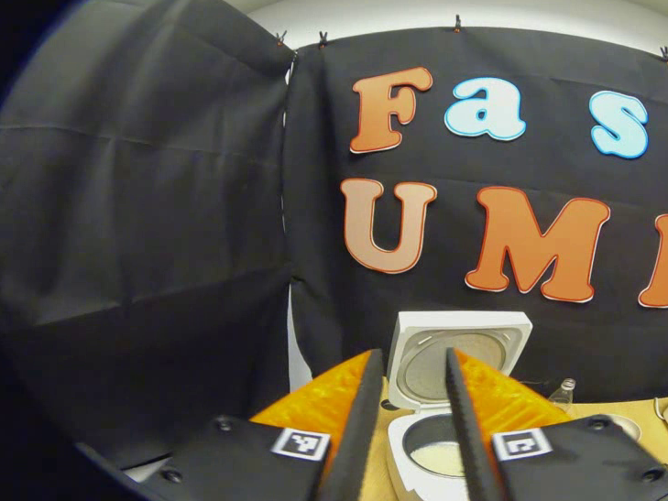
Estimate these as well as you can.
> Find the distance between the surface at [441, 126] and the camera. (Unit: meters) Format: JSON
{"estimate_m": 0.729}
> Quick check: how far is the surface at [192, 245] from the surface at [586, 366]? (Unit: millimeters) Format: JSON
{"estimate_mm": 1167}
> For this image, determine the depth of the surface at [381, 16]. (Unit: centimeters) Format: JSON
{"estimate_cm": 78.9}
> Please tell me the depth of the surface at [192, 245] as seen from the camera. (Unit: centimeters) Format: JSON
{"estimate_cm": 72.6}
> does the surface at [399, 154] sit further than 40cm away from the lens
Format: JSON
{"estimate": true}
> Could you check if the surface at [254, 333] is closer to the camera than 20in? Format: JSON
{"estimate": false}
